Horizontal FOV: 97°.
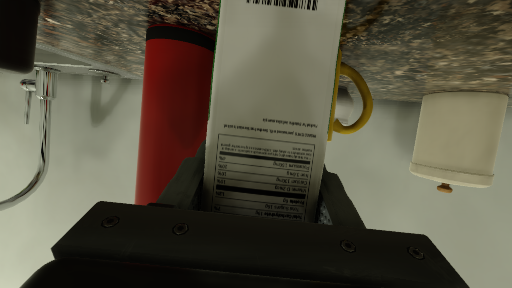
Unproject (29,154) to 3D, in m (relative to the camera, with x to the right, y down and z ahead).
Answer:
(-0.722, 0.033, 0.726)

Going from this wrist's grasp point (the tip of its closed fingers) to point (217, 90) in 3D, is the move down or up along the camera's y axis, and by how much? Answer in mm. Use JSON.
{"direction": "up", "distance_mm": 34}

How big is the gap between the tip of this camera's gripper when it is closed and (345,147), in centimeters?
41.2

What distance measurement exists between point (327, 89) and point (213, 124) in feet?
0.182

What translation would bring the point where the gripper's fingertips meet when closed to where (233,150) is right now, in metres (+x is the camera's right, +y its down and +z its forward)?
(-0.014, -0.006, -0.056)

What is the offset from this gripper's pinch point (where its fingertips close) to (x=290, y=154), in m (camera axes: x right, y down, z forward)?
(0.013, -0.004, -0.056)

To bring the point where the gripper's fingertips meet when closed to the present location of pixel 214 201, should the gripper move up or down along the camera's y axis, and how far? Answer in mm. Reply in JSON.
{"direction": "down", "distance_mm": 19}

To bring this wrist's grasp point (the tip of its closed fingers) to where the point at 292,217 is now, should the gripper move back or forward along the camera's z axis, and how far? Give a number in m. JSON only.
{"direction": "back", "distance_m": 0.053}

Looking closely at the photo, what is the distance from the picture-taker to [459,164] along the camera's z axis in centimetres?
34.4

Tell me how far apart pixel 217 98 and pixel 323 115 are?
0.164ft

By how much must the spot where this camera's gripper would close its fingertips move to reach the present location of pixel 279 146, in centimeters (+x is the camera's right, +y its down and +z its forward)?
(0.8, -0.8, -5.7)

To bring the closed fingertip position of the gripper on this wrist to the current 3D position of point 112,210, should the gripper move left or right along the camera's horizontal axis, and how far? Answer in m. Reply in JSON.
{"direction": "left", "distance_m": 0.048}

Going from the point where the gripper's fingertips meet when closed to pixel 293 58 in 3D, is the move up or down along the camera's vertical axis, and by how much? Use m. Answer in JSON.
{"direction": "up", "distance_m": 0.048}

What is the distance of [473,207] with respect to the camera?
47.5cm

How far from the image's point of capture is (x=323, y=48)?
10.4 cm

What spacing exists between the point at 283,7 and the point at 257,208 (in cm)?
9.3

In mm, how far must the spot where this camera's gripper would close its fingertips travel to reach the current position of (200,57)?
130

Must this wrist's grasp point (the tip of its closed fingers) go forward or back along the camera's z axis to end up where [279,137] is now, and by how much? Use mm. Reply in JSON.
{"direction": "back", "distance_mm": 57}

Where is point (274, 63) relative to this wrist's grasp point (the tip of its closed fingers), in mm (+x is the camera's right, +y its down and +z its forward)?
(5, -46, -60)

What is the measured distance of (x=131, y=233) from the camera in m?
0.064
